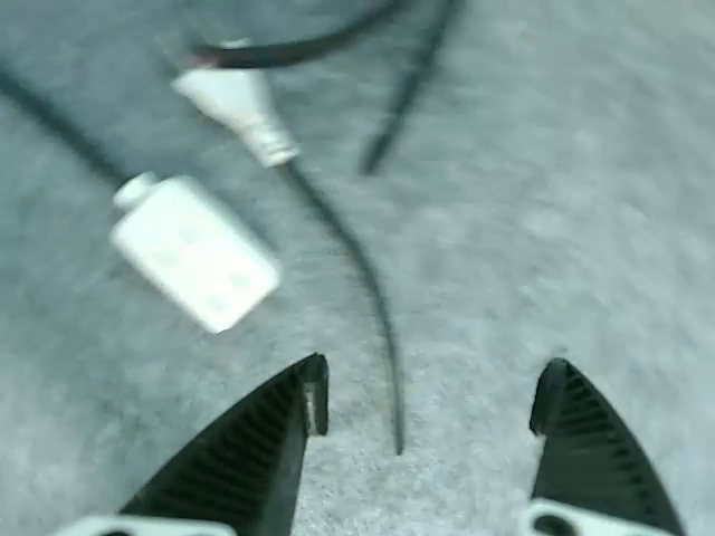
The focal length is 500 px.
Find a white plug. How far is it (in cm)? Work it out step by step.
Location: (180, 237)
Opposite edges: (123, 187), (255, 304)
Span in the image = sqrt((255 - 123)^2 + (304 - 187)^2) = 176 px
Real span: about 5.7 cm
Depth = focal length * real span / span in the image = 500 * 5.7 / 176 = 16.2 cm
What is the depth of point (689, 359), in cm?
21.5
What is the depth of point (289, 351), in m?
0.196
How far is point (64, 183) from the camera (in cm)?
17.2
